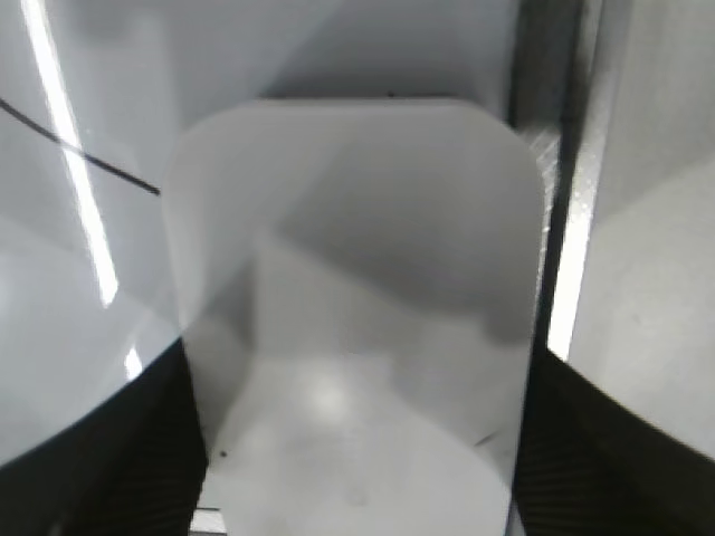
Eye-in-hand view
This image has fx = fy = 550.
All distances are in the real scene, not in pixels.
Between point column 80, row 249 and point column 503, row 178, how far is it? A rough figure will do. -> 4 in.
Need to know if point column 621, row 245 is further from the camera than the eraser at column 352, row 314. -> Yes.
I'd like to know the distance between the eraser at column 352, row 314 and point column 621, row 245. A rough figure will do. -> 3 in.
Need depth of point column 503, row 178 from the camera. A rough figure will do. -> 3 in.
Is it the case that point column 585, row 322 lies farther from the camera than point column 423, row 204? -> Yes.
Determine the distance from point column 91, row 424 to point column 423, row 204. A rough figure will do. -> 2 in.
